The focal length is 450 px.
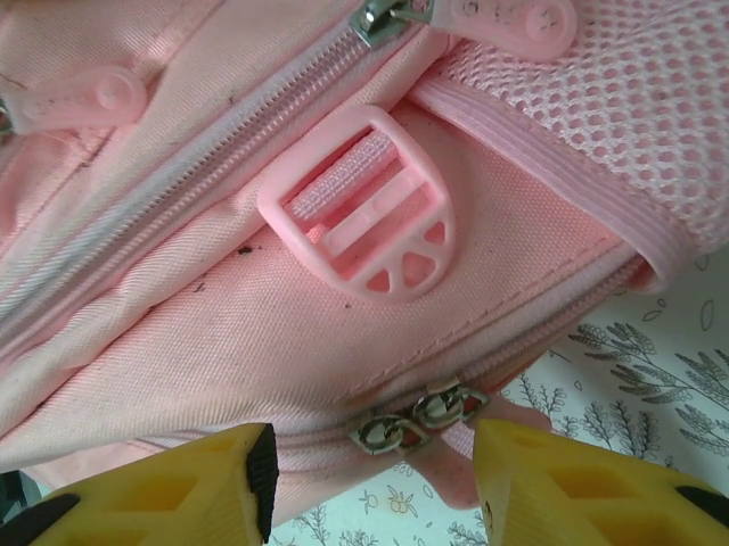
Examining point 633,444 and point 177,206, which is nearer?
point 177,206

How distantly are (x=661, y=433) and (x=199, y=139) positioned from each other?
0.658 ft

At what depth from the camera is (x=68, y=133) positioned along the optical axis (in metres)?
0.107

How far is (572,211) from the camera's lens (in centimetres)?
9.6

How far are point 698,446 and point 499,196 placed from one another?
151 millimetres

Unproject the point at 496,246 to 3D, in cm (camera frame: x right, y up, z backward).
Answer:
(2.9, 0.6, -10.0)

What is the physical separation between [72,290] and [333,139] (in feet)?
0.230

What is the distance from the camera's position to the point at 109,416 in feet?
0.351

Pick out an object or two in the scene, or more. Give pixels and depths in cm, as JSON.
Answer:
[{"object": "pink plastic buckle", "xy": [370, 222], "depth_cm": 9.0}]

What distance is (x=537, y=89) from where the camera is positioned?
9.4cm

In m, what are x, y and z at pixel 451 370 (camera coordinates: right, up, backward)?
(0.020, -0.023, -0.105)

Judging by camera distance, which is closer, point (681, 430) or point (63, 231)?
point (63, 231)

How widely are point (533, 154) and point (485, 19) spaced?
0.029 m

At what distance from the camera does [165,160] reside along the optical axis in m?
0.096

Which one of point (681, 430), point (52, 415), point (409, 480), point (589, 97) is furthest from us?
point (409, 480)

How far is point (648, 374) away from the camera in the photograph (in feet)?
0.612

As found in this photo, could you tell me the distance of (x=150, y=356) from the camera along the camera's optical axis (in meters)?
0.104

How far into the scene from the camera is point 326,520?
0.234 meters
